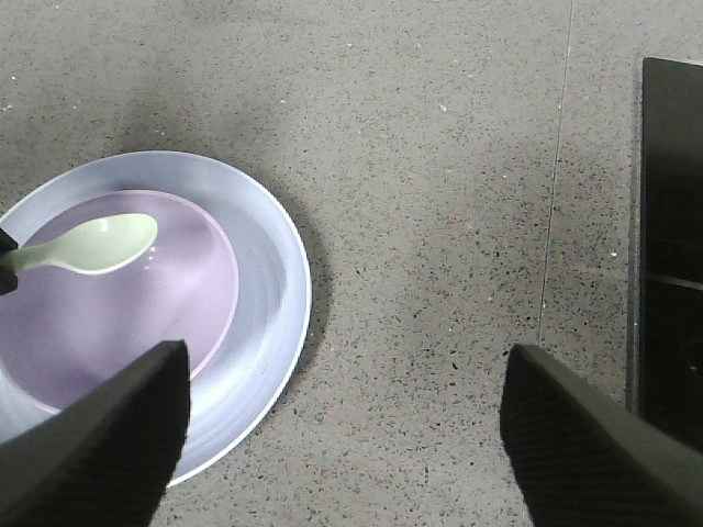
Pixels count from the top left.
Relative to the gripper, how far over to the left or right is the plate at (243, 379), in cm? Leave out the unit. Positive means right.
Answer: -6.2
State the distance between the gripper fingertips and the spoon. Give it in cm. Leave out the unit.
Answer: 27.0
How far must you still advance to be level with the plate at (243, 379), in cm? Leave out the unit.
Answer: 16.8
Which side of the fingers is the bowl at (93, 323) on, and how far over, in cm? Leave out the unit. Positive means right.
Answer: -15.2
How far does the TCP still need to travel forward to reach the level of the bowl at (93, 323), in cm? Leave out the unit.
Answer: 18.7
